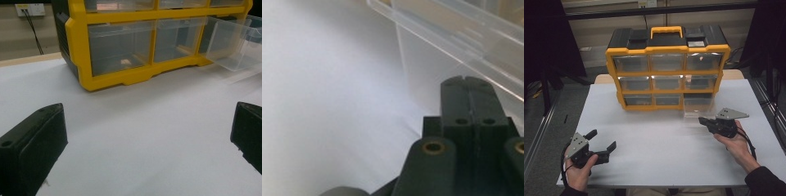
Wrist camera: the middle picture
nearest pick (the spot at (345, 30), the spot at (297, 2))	The spot at (345, 30).
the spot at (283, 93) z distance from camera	0.229 m.
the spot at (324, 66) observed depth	0.247 m.
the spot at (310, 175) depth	0.176 m.
